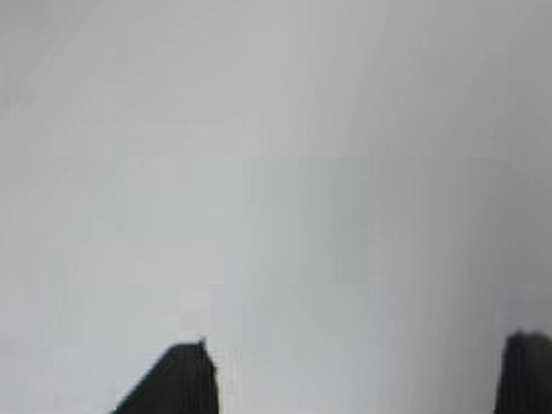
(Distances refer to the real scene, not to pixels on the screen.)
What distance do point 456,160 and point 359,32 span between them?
0.06 meters

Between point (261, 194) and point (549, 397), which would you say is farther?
point (261, 194)

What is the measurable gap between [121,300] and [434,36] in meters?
0.16

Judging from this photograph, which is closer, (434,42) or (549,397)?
(549,397)

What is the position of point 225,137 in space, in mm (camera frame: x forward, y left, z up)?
(378, 19, 27)

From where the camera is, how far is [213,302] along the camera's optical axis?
37.8cm

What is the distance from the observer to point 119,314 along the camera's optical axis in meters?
0.38

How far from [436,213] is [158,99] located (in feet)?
0.38

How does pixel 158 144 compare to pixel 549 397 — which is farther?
pixel 158 144

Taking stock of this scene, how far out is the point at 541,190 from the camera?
369 mm

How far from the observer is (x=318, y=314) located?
375mm

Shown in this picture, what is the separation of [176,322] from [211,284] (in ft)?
0.07

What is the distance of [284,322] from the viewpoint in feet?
1.23

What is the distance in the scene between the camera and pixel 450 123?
0.37 metres

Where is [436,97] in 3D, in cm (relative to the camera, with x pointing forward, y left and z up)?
(37.2, -6.2, 4.3)

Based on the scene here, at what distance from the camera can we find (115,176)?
14.98 inches

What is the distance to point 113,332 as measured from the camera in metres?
0.38

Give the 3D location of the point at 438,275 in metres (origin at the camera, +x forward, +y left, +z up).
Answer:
(0.372, -0.063, -0.027)

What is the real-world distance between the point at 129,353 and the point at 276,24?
5.48 inches

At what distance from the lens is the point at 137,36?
14.96 inches

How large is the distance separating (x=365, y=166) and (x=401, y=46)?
1.92 inches
